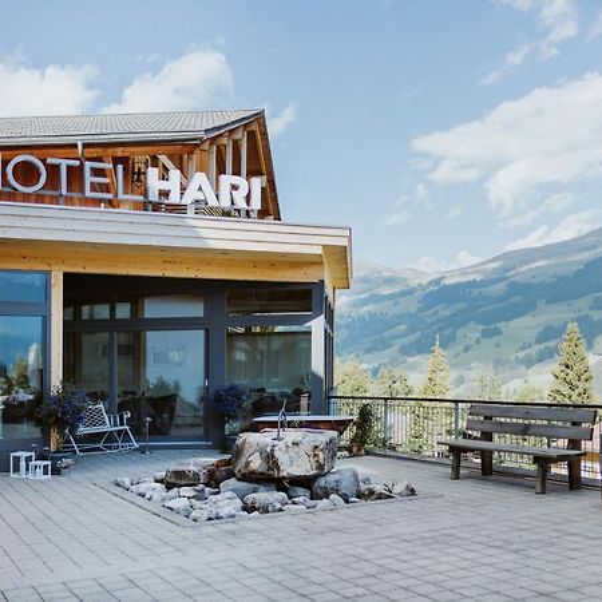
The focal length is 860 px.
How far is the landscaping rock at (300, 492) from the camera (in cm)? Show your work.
Endpoints: (286, 492), (311, 492)
True size ≈ 23.7 cm
Size in the image = 311 − 286 = 25 px
Distance from the camera = focal length × true size / size in the image = 860 × 23.7 / 25 = 815.3 cm
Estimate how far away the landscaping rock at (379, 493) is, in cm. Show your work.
Endpoints: (358, 497), (394, 494)
True size ≈ 35.3 cm
Size in the image = √((394 − 358)² + (497 − 494)²) = 36 px
Distance from the camera = focal length × true size / size in the image = 860 × 35.3 / 36 = 843.3 cm
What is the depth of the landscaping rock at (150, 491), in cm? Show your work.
Endpoints: (129, 490), (166, 490)
True size ≈ 38.2 cm
Size in the image = 166 − 129 = 37 px
Distance from the camera = focal length × true size / size in the image = 860 × 38.2 / 37 = 887.9 cm
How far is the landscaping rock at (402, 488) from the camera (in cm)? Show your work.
Endpoints: (390, 490), (415, 488)
True size ≈ 24.9 cm
Size in the image = √((415 − 390)² + (490 − 488)²) = 25 px
Distance from the camera = focal length × true size / size in the image = 860 × 24.9 / 25 = 856.6 cm
